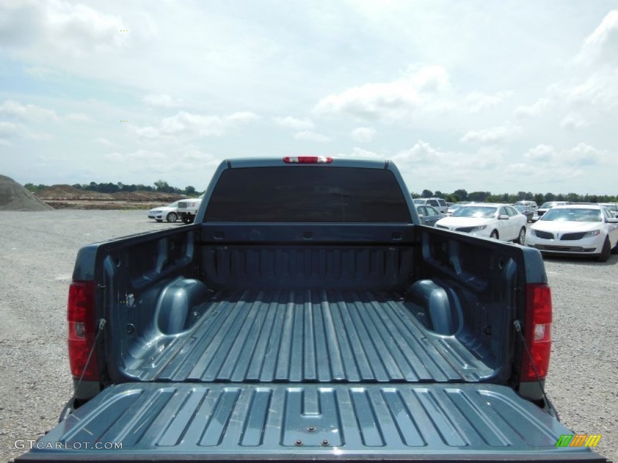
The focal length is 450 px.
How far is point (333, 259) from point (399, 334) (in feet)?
4.31

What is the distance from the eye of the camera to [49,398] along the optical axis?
406cm

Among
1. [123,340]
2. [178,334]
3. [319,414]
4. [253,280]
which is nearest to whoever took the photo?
[319,414]

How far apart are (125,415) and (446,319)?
2168mm

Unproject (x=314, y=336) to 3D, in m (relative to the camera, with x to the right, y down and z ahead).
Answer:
(0.04, 0.74, 3.16)

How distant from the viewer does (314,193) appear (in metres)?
4.37

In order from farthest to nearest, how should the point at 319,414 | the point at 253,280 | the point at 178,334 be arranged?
1. the point at 253,280
2. the point at 178,334
3. the point at 319,414

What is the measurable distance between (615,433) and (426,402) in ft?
8.06

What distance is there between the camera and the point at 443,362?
2.67m

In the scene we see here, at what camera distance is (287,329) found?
3.26m

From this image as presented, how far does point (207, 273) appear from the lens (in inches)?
170

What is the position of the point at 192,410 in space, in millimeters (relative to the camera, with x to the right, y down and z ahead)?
(-548, 842, 2094)

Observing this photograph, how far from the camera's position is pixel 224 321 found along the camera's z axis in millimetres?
3371

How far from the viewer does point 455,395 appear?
2273 millimetres

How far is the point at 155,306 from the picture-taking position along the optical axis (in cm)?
312

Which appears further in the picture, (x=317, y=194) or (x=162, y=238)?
(x=317, y=194)

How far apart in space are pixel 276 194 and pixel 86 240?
49.1 feet

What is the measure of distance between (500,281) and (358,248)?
6.11 feet

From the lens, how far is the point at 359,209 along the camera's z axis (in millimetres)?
4348

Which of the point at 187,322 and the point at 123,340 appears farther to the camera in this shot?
the point at 187,322

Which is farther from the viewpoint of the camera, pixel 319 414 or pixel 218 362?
pixel 218 362

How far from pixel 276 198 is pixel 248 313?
4.17 feet

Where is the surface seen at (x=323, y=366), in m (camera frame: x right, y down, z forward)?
(0.08, 0.81, 2.65)
